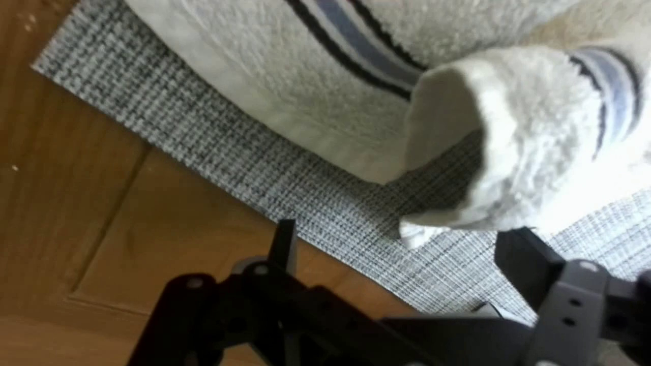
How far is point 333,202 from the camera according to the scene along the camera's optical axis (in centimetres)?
16.5

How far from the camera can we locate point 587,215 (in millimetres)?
212

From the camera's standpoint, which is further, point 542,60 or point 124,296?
point 124,296

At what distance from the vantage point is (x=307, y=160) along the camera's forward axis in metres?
0.150

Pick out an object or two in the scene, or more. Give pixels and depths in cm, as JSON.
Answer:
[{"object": "towel", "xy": [305, 97], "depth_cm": 13.0}, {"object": "hollow roll", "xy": [539, 127], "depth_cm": 10.5}]

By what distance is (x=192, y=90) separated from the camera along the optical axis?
0.411 ft

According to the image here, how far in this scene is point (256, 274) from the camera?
4.45 inches

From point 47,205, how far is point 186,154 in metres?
0.056

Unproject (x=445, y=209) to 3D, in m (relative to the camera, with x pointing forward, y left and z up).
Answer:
(0.180, -0.057, -0.012)

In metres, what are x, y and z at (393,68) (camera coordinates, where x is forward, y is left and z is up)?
(0.124, -0.022, 0.039)

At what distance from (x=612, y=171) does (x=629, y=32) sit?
0.087 metres

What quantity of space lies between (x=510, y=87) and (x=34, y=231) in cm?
17.4

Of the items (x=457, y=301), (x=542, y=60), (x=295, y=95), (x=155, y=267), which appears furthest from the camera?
(x=457, y=301)

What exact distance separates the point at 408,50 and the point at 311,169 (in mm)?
60

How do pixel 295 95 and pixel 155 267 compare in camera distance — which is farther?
pixel 155 267

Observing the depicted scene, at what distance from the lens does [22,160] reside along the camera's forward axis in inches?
5.00

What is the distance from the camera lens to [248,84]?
12.6 cm

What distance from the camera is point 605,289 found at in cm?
10.6
